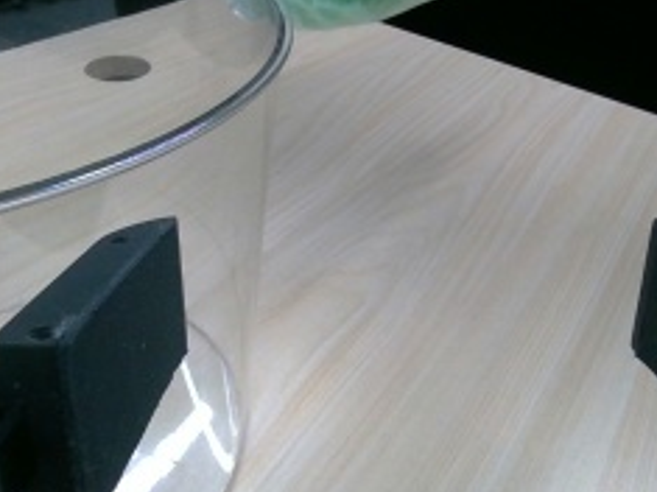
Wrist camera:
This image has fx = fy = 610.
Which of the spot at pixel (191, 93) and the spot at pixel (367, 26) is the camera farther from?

spot at pixel (367, 26)

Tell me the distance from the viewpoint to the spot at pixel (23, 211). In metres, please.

0.088

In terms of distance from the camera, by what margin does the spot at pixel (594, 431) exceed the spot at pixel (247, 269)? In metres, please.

0.101

